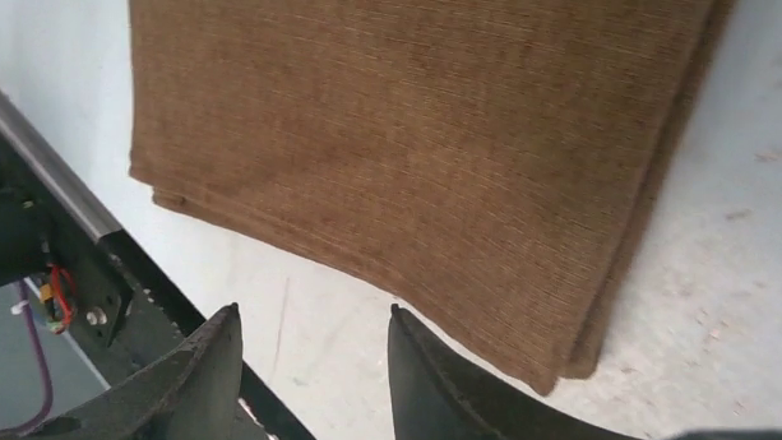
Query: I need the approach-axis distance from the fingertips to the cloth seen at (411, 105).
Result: Roughly 8.4 centimeters
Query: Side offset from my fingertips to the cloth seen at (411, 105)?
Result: Right by 3.5 centimeters
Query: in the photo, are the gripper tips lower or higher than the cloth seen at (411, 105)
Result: Lower
